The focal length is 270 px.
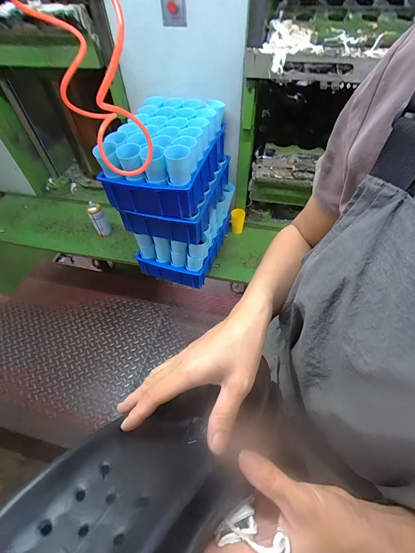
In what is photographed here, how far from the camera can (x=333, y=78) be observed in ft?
2.296

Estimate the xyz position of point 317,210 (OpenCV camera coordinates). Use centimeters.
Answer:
(14.1, -8.5, 34.3)

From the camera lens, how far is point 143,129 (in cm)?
48.2

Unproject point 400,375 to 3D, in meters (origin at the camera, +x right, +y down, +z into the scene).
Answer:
(0.130, 0.067, 0.179)

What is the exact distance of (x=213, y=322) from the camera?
1.375 metres

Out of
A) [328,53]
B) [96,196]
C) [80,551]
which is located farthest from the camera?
[96,196]

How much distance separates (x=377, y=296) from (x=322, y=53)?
31.72 inches

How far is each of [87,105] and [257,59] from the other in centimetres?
60.0

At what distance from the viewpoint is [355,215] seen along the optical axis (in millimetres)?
218

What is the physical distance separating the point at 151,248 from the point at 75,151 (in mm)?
701

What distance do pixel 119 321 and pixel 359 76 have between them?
52.82 inches

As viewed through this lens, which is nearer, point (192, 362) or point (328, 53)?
point (192, 362)

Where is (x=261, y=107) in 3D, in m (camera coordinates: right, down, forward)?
(0.236, -0.736, 1.156)

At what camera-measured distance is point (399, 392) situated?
0.180 m

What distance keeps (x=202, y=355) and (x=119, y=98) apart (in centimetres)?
92.6

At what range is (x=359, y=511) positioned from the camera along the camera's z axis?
0.707 feet

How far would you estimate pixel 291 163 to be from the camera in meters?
0.969

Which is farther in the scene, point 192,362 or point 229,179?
point 229,179

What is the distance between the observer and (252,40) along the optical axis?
0.695 metres

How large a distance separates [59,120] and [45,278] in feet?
2.621

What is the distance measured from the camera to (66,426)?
1111mm

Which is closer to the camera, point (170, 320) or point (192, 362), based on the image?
point (192, 362)

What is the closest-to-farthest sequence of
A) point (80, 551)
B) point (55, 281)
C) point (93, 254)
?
point (80, 551)
point (93, 254)
point (55, 281)
